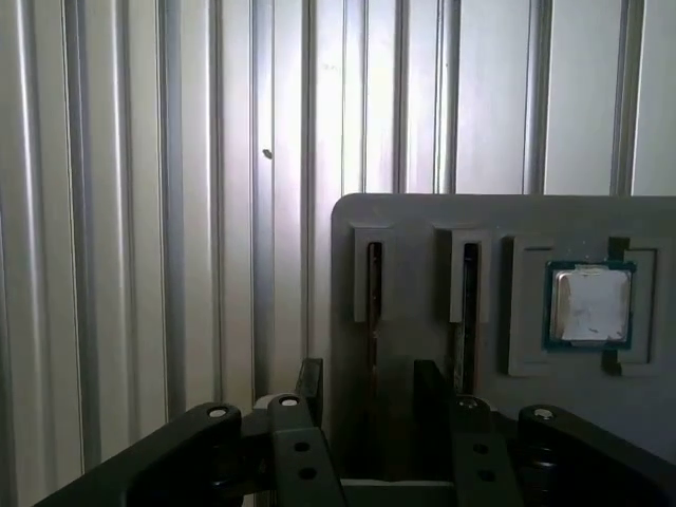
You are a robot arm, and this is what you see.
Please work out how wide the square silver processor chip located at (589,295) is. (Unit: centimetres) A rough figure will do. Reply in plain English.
Width-wise, the square silver processor chip located at (589,295) comes in at 3cm.
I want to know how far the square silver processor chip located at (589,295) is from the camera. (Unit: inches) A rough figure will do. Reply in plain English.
In camera coordinates, the square silver processor chip located at (589,295) has a depth of 7in.
